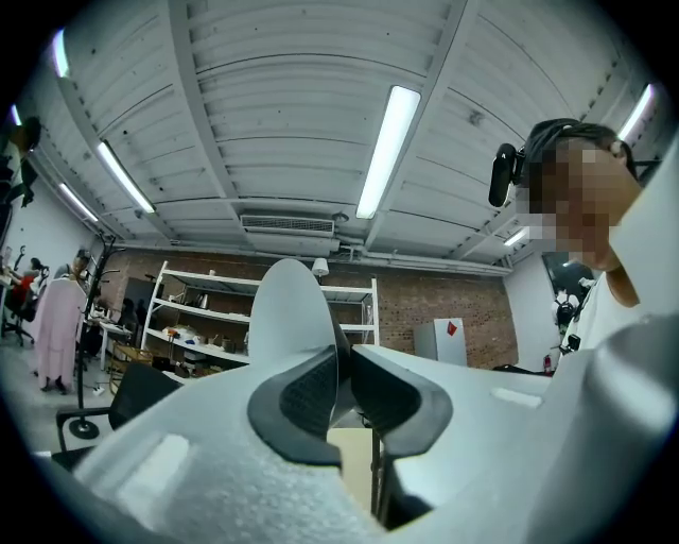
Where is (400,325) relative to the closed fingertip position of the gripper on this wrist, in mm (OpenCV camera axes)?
(945, 838, 2231)

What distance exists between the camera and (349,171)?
1.56 meters

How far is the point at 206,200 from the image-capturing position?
1577 millimetres

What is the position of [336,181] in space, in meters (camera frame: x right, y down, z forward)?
(-0.033, -0.994, 1.673)

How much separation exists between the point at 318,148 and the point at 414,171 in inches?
39.88

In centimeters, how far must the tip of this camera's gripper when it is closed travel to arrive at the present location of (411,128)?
150.7

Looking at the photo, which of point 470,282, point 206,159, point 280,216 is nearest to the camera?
point 206,159

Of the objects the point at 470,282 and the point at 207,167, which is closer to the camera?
the point at 207,167

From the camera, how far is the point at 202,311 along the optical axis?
1473 mm

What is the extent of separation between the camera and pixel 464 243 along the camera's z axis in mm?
2506

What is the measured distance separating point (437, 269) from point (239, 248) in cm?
349.0

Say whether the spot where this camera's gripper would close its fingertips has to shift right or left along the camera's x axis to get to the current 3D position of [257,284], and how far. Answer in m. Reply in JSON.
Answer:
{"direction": "left", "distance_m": 0.959}

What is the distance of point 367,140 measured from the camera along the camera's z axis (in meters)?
1.24

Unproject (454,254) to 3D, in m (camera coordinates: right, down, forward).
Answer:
(2.260, -0.285, 2.747)

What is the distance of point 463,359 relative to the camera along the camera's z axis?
1614mm

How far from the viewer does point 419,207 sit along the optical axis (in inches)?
75.33

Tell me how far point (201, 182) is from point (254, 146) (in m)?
1.00

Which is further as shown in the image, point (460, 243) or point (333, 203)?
point (460, 243)

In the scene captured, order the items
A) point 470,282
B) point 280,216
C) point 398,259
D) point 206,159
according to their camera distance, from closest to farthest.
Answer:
1. point 206,159
2. point 280,216
3. point 398,259
4. point 470,282

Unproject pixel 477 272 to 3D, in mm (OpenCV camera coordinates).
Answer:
(2865, 75, 2708)

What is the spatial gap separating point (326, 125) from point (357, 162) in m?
0.47

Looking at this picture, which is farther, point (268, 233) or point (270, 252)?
point (270, 252)

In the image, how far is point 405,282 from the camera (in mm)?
2665

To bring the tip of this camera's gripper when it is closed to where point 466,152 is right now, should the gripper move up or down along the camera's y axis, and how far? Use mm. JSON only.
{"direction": "up", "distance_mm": 1218}

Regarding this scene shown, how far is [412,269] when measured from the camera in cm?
278.8

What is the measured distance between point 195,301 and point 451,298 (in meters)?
4.01

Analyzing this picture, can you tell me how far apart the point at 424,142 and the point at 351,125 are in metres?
0.70
